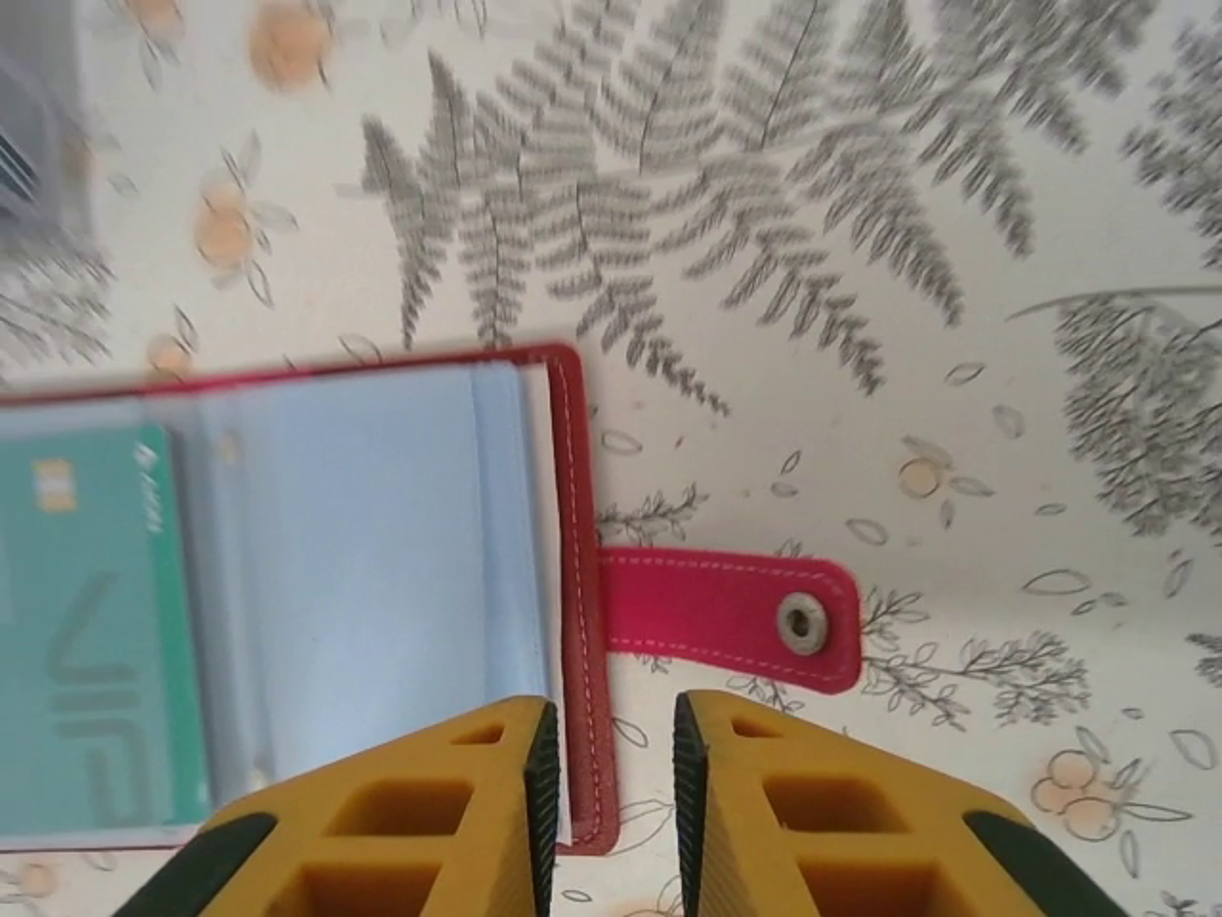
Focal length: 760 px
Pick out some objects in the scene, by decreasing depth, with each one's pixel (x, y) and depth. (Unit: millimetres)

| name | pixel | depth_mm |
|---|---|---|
| green card | [102, 728] | 164 |
| red leather wallet | [711, 608] | 140 |

